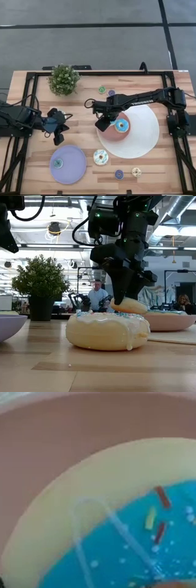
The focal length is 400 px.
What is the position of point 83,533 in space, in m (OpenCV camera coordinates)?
(-0.003, 0.010, 0.088)

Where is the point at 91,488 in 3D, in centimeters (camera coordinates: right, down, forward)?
(-0.2, 0.0, 9.0)

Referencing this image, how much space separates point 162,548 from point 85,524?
18 millimetres

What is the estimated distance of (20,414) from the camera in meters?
0.119

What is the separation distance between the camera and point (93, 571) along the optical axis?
0.293ft

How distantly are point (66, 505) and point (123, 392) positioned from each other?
0.045m

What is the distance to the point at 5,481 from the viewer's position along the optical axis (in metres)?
0.133

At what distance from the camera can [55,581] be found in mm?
88

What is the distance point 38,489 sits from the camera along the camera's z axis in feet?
0.447

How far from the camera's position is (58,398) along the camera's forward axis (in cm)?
11.8

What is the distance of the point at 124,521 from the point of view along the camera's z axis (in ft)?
0.291

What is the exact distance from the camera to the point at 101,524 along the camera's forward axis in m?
0.088

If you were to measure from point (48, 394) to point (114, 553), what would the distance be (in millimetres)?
54

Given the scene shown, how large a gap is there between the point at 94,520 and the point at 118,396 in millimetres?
46

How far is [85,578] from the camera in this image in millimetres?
89

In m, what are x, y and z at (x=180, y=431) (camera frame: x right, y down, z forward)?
(0.024, -0.017, 0.127)
